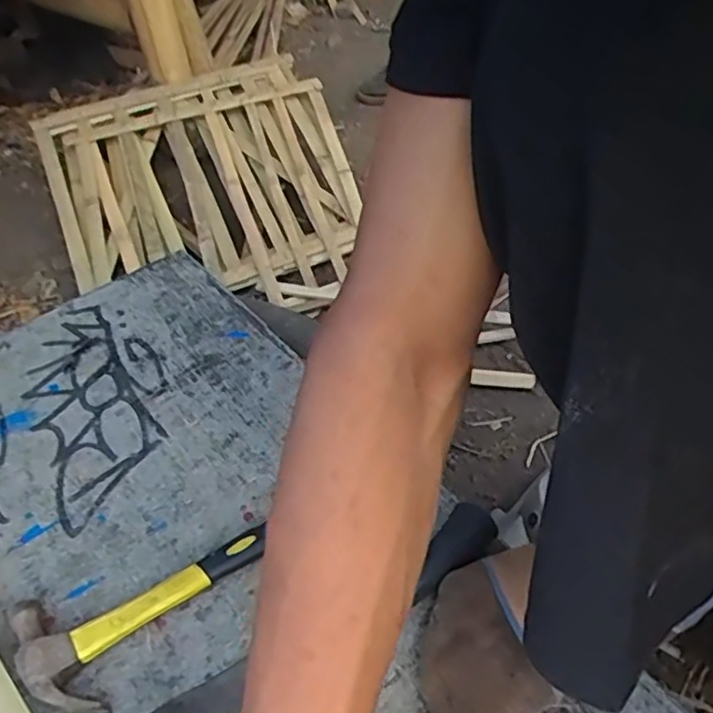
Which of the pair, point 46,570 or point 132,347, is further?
point 132,347

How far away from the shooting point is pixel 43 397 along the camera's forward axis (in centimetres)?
62.7

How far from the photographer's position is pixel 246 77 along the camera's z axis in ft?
4.38

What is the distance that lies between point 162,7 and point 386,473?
1.20 m

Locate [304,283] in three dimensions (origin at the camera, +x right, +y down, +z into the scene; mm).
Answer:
(-89, -124, 1147)

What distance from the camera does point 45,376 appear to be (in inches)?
25.48

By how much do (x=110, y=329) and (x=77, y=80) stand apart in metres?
1.17

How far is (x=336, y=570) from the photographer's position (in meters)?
0.27

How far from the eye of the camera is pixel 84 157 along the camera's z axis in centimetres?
128.6

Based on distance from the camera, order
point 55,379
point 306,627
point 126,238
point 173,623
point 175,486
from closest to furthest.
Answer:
1. point 306,627
2. point 173,623
3. point 175,486
4. point 55,379
5. point 126,238

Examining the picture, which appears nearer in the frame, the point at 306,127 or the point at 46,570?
the point at 46,570

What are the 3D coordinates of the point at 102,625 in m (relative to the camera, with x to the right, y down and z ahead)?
(-0.170, 0.180, 0.453)

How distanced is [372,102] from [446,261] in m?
1.34

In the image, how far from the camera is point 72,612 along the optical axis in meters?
0.48

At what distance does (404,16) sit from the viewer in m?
0.27

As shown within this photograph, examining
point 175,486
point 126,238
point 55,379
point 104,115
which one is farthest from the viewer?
point 104,115

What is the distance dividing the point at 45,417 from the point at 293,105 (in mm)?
918

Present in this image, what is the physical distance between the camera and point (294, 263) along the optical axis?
3.783 feet

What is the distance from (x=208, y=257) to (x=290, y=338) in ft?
1.47

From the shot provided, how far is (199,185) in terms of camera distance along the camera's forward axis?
1189 millimetres

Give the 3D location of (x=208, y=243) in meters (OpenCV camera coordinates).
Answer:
(-0.255, -0.196, 1.168)

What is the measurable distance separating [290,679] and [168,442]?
1.124 ft
